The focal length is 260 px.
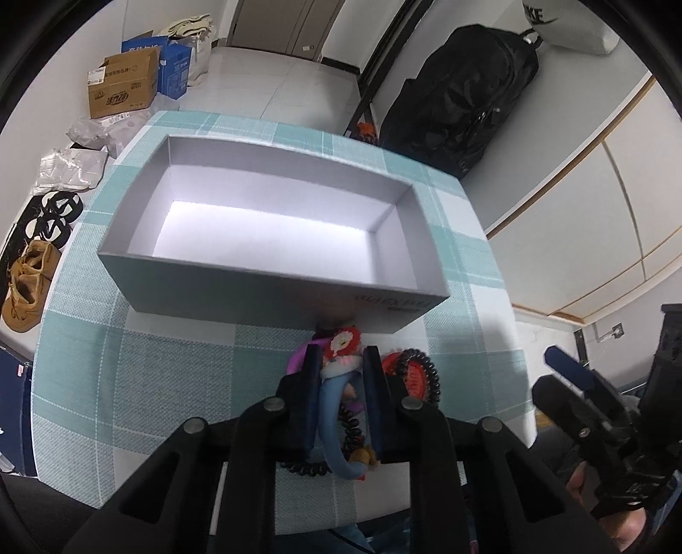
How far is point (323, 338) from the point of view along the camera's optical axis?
15.7 cm

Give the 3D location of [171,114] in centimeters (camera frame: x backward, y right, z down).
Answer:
(-21.1, -20.1, -21.0)

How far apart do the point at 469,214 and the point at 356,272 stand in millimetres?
228

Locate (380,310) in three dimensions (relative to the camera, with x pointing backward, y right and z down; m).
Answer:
(-0.146, 0.023, 0.012)

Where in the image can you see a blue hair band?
[335, 396]

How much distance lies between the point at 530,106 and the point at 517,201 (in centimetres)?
21.6

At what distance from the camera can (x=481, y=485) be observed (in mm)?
49

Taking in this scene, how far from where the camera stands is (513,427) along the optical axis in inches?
7.46

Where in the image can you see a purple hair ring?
(296,362)

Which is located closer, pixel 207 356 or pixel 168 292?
pixel 168 292

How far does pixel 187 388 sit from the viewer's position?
121mm

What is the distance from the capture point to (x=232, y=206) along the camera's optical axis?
0.18m

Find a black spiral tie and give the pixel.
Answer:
[429,371]

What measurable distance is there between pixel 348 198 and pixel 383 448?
172mm

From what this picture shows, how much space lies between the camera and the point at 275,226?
0.19m

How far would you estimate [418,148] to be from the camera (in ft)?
1.54

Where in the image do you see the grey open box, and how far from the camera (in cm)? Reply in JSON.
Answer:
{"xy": [256, 273], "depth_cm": 10.2}

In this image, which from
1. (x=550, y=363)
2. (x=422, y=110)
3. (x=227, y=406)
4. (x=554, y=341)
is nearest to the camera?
(x=227, y=406)

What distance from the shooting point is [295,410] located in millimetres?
77

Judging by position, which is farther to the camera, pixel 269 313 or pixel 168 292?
pixel 269 313

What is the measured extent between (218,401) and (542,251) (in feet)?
2.29
